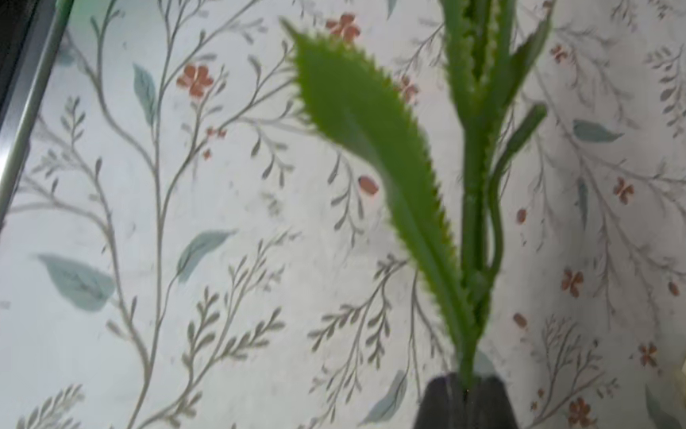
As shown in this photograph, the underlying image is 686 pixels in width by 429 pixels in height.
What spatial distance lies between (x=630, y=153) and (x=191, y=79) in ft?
0.796

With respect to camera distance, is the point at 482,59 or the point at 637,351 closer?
the point at 482,59

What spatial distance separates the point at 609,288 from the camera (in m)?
0.276

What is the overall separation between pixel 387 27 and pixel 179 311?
0.528ft

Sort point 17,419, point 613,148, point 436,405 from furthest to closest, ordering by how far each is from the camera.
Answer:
1. point 613,148
2. point 17,419
3. point 436,405

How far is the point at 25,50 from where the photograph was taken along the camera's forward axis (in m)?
0.270

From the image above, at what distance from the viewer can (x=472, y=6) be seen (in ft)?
0.283

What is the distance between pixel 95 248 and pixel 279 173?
0.251 ft

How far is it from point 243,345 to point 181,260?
43mm

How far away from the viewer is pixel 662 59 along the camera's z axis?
304 millimetres

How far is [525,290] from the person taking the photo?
0.272m

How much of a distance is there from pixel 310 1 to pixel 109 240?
139mm

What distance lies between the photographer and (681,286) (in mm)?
280

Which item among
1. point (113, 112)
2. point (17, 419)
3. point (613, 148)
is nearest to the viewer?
point (17, 419)

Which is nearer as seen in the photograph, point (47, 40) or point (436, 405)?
point (436, 405)

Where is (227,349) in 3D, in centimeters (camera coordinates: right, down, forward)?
(-4.4, 4.9, 25.7)

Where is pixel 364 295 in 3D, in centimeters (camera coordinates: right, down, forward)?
(1.2, 3.3, 26.5)

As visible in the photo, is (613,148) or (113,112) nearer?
(113,112)

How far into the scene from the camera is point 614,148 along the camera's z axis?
290mm

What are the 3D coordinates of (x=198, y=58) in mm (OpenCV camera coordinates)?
(-69, -73, 277)

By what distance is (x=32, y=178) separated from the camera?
262 millimetres

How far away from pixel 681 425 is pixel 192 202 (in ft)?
0.862

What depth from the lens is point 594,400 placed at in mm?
266
